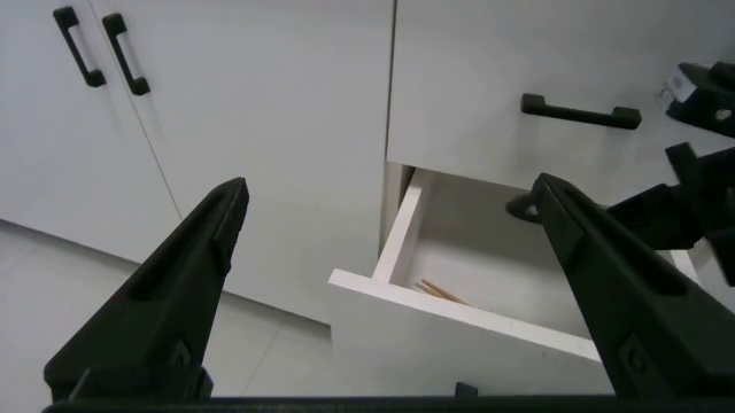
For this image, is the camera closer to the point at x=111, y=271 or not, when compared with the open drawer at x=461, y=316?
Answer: No.
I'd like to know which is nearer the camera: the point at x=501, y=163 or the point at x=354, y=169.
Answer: The point at x=501, y=163.
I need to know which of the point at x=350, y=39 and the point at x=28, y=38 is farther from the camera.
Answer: The point at x=28, y=38.
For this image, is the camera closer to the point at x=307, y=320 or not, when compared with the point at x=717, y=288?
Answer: No.
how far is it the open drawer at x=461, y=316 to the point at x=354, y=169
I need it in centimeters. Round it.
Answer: 25 cm.
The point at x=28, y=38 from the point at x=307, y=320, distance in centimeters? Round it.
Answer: 65 cm.
